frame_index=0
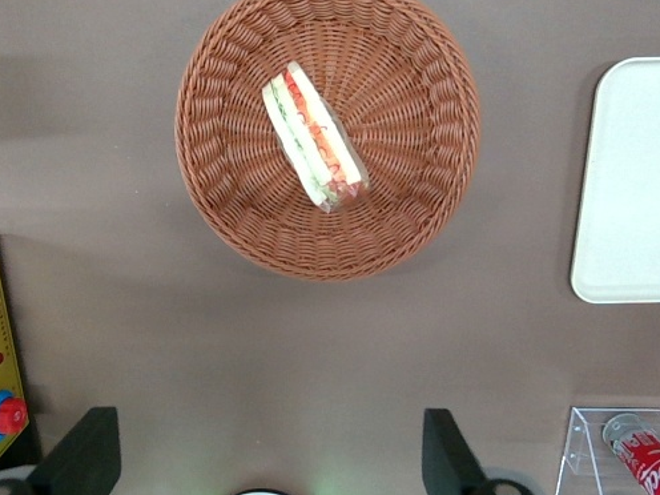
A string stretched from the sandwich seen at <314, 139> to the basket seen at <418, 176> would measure 14.1 cm.
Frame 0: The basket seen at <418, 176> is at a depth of 54.9 cm.
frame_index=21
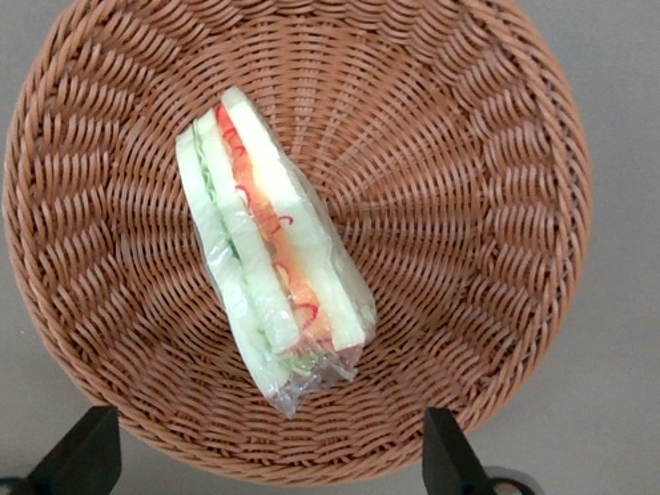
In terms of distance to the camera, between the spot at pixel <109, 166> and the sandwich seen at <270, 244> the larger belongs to the spot at pixel <109, 166>.
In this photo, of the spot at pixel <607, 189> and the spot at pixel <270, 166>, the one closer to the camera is the spot at pixel <270, 166>.
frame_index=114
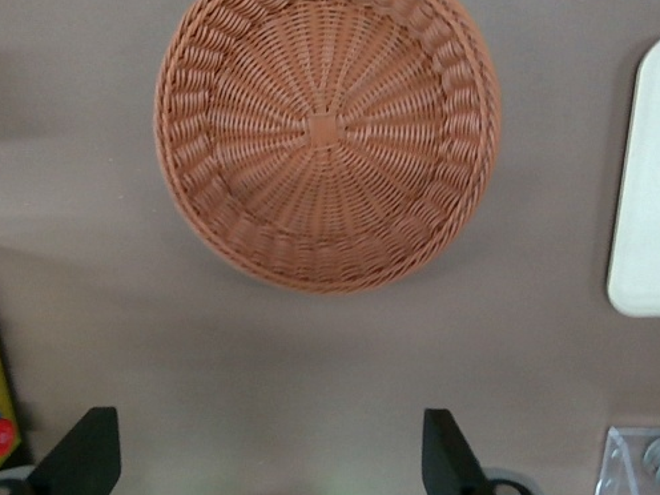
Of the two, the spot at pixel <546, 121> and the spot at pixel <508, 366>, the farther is the spot at pixel <508, 366>.
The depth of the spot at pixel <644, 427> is 58.4 cm.
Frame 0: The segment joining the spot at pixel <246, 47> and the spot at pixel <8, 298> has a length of 41.7 cm.
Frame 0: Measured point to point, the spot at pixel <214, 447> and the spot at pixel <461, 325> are 36.0 cm apart.
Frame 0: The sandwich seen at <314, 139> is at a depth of 45.9 cm.
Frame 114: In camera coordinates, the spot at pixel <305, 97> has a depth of 46.8 cm.
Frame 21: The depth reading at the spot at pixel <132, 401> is 28.5 cm.
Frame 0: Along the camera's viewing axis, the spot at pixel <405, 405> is 65.6 cm out.
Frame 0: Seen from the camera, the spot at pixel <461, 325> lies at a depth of 62.0 cm.
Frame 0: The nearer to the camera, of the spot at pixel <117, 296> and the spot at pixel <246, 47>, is the spot at pixel <246, 47>.
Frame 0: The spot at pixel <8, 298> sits 61.1 cm from the camera.
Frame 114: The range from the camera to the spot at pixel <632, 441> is 58.8 cm.
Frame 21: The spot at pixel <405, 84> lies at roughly 28.1 cm from the camera.
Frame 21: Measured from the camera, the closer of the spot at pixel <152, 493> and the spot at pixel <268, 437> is the spot at pixel <268, 437>.
